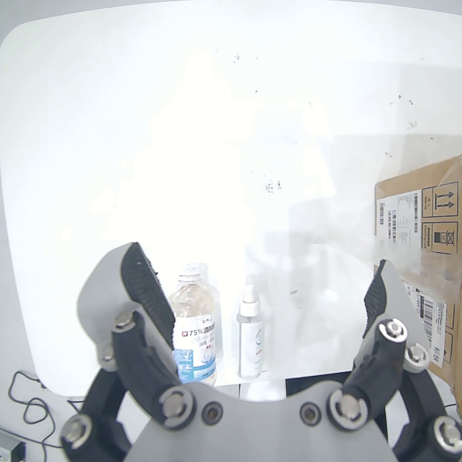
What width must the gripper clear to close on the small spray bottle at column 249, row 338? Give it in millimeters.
38 millimeters
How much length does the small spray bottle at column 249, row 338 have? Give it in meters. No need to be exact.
0.15 meters
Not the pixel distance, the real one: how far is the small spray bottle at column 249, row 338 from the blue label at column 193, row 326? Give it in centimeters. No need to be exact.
8 centimeters
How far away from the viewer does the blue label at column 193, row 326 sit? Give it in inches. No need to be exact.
12 inches
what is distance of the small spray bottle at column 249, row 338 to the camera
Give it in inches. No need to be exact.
13 inches
